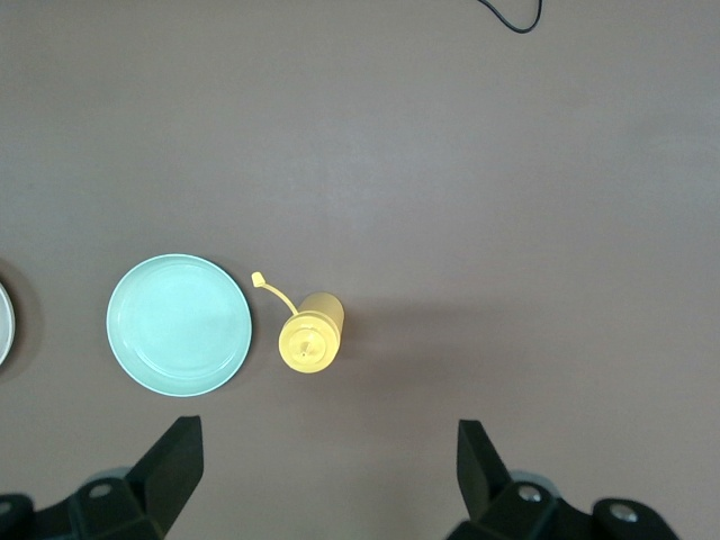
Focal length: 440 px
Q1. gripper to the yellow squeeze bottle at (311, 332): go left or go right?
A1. left

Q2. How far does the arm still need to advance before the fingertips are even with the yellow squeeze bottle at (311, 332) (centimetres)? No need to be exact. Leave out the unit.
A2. 28

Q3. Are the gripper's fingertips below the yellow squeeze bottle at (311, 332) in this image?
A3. yes

